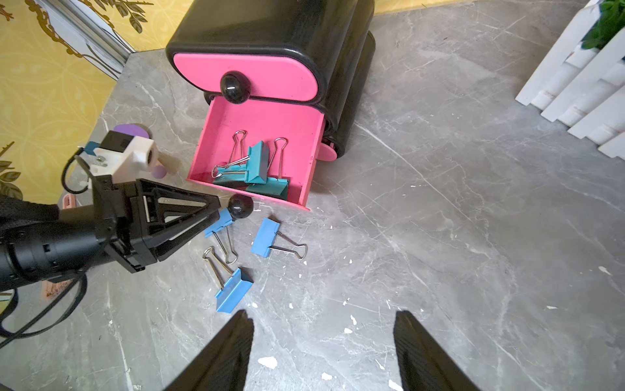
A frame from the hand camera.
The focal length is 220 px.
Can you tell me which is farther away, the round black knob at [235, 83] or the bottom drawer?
It would be the bottom drawer.
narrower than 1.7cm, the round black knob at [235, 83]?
No.
